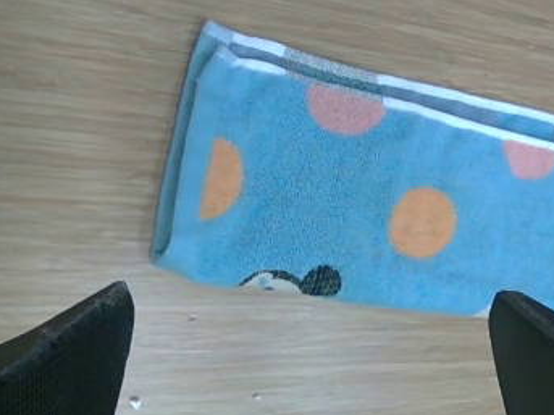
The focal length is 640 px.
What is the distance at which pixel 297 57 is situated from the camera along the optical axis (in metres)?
0.34

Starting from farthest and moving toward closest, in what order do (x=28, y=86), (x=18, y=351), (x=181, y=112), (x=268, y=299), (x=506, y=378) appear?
(x=268, y=299)
(x=181, y=112)
(x=28, y=86)
(x=506, y=378)
(x=18, y=351)

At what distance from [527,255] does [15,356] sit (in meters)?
0.36

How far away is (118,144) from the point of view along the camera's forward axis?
0.32m

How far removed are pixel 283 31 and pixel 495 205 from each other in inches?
6.58

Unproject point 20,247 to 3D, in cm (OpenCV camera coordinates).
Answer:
(-12.1, 1.9, 31.0)

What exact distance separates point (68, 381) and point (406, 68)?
0.991 feet

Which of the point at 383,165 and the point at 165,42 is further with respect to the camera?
the point at 383,165

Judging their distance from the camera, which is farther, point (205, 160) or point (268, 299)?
point (268, 299)

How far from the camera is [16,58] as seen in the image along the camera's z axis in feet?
1.00

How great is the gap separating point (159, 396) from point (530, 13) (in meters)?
0.32

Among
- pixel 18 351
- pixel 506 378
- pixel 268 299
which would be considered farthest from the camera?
pixel 268 299

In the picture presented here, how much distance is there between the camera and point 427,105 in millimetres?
372

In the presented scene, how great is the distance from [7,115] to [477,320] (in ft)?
0.97

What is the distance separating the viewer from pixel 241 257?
332 mm

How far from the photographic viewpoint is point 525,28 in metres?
0.39

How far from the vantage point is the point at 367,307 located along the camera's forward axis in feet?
1.22

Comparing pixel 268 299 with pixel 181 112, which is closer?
pixel 181 112

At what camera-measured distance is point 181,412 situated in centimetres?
34.2

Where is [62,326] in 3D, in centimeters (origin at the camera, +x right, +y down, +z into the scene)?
(-3.8, 2.1, 11.5)

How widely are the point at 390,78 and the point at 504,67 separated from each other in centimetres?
8.5

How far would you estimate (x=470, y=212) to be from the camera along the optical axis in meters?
0.38

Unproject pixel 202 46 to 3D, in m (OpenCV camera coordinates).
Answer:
(-0.037, -0.082, 0.327)
